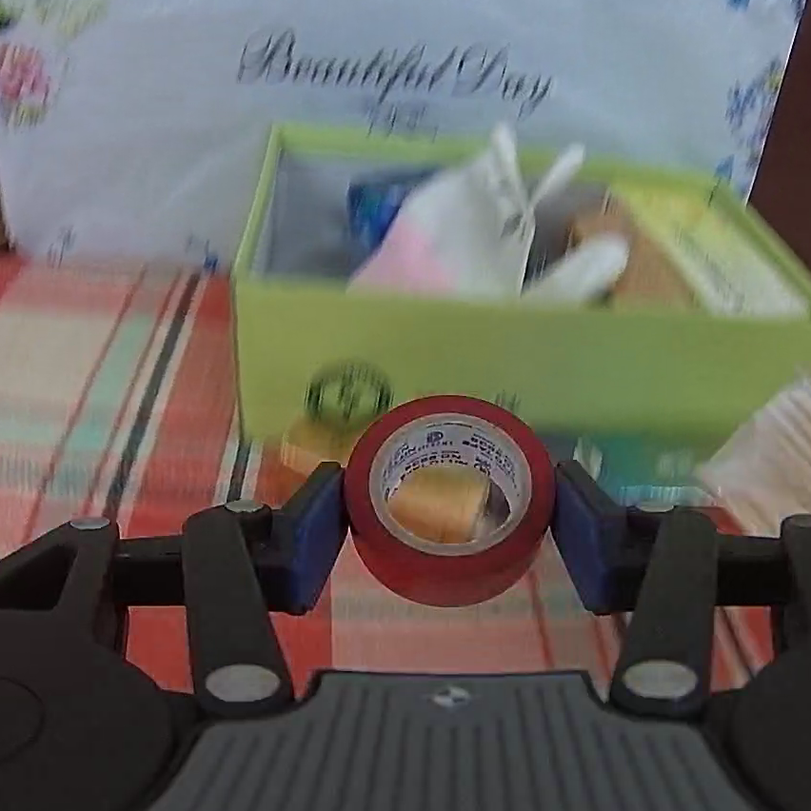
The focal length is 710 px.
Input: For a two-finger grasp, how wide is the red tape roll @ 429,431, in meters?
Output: It measures about 0.04 m.
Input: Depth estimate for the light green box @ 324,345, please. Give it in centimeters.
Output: Looks like 27 cm.
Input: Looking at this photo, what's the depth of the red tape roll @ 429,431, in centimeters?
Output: Depth: 14 cm.
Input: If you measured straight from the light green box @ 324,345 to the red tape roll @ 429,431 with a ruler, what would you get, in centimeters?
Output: Somewhere around 13 cm.
